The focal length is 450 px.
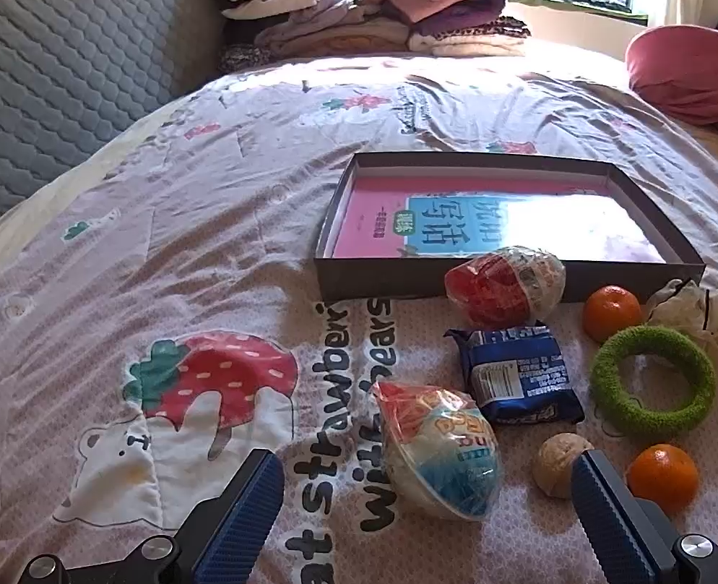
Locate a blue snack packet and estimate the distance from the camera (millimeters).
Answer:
[522,374], 225 millimeters

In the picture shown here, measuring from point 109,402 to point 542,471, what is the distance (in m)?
0.261

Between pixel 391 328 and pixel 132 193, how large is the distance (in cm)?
41.9

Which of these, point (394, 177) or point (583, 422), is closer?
point (583, 422)

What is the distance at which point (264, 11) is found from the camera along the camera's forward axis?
3.855ft

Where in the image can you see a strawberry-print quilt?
(222,246)

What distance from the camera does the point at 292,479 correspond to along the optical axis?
0.210 meters

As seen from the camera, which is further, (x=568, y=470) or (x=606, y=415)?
(x=606, y=415)

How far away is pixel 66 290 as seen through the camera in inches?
14.05

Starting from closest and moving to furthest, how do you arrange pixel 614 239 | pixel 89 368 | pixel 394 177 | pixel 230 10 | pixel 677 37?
1. pixel 89 368
2. pixel 614 239
3. pixel 394 177
4. pixel 677 37
5. pixel 230 10

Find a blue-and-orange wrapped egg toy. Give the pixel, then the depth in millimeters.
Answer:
(443,452), 173 millimeters

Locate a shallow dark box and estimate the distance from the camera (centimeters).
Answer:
(367, 279), 31.2 centimeters

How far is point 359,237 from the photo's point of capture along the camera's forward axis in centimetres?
38.7

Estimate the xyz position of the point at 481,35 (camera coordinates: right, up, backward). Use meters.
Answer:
(0.341, 0.804, -1.184)

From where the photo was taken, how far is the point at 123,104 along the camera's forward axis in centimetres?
86.5

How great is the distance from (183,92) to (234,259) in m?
0.984

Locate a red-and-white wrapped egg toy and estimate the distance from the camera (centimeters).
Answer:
[504,286], 25.2 centimeters

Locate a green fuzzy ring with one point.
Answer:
(654,381)

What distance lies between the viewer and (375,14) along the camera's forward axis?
1.290 meters

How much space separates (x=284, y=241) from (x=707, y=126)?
94.4 cm

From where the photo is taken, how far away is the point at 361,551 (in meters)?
0.179

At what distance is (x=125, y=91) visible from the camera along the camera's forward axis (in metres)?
0.871

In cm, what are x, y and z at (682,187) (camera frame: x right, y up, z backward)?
(41.3, 15.0, -46.1)
